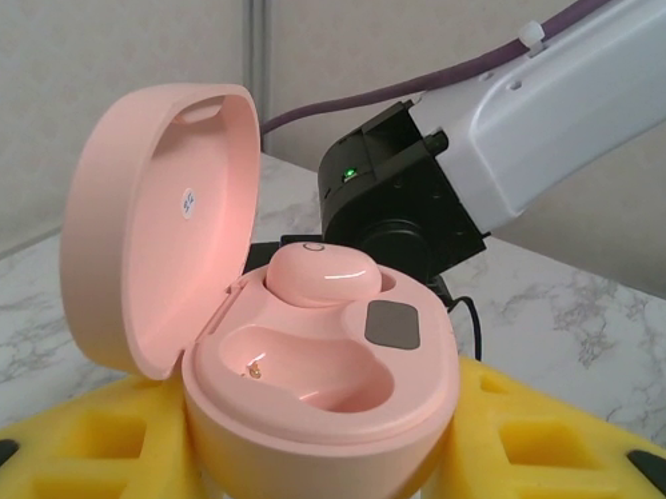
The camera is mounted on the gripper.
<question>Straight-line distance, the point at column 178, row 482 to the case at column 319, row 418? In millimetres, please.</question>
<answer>18 mm</answer>
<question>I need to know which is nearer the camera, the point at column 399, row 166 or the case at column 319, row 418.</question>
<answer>the case at column 319, row 418</answer>
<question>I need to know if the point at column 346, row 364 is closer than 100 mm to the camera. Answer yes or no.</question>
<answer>yes</answer>
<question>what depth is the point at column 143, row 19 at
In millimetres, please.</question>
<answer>684 mm</answer>
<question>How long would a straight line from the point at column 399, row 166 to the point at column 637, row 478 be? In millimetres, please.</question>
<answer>173 mm</answer>
